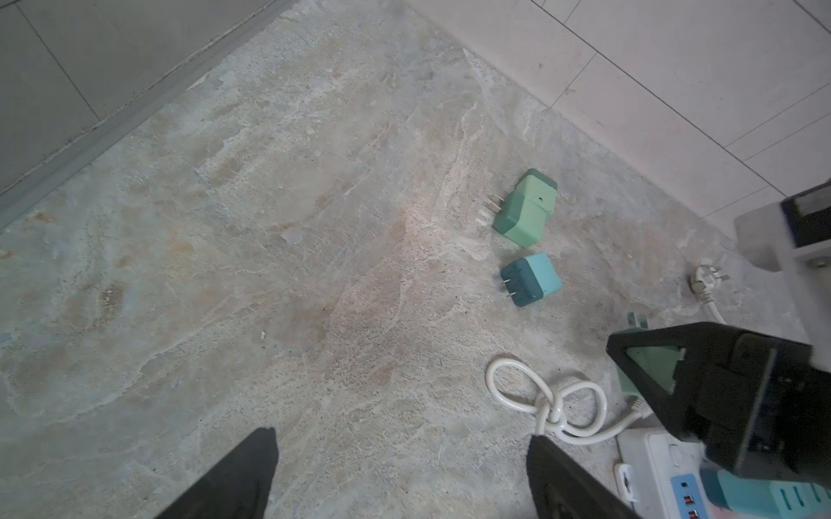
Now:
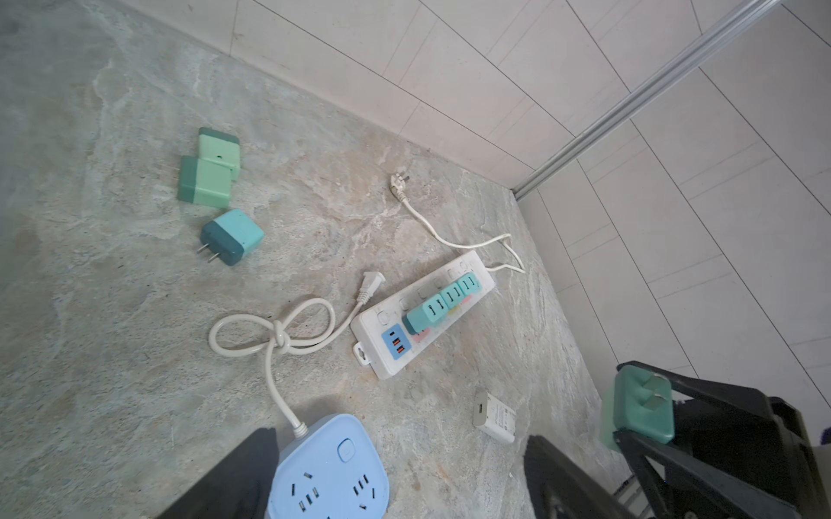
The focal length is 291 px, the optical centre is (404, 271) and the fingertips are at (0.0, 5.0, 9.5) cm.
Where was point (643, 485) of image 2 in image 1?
out of view
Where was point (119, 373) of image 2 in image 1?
[421, 367]
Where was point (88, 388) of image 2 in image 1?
[400, 368]
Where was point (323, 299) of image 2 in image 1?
[598, 386]
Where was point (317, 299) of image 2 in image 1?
[593, 384]
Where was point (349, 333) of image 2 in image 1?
[613, 443]
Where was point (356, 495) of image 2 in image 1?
out of view
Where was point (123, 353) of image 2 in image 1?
[427, 350]
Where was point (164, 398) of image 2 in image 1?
[443, 411]
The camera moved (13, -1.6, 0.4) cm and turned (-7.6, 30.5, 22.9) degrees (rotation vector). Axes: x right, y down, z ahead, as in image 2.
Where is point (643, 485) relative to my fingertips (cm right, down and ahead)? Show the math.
Match in image 1: out of view, so can't triangulate
Estimated depth ~ 18.9 cm
Right of the camera ~ 15.7 cm
Down from the camera ~ 13.0 cm
From the fingertips = (right, down, depth) - fingertips = (15.7, 13.0, 18.9) - (0.0, 5.0, 9.5) = (15.7, 8.0, 9.4) cm
Between the fingers? no
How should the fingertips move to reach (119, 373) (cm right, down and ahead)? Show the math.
Match in image 1: (421, 367)
Lens distortion: small
Corrected for the turn = (421, 367) rotated by (7.6, -30.5, -22.9) degrees = (294, 349)
Disparity in x = 294 - 119 = 175 px
Pixels from centre = 294 - 404 = -110 px
Depth = (focal length * move right - pixels from centre * move ahead) / disparity = (291 * 13 - (-110) * 0.4) / 175 = (3783 - (-44)) / 175 = 3827 / 175 = 21.9 cm
Right of the camera ~ -21.5 cm
Down from the camera ~ 7.1 cm
From the fingertips = (right, down, depth) - fingertips = (-21.5, 7.1, 21.9) - (0.0, 5.0, 9.5) = (-21.5, 2.1, 12.4) cm
Between the fingers? no
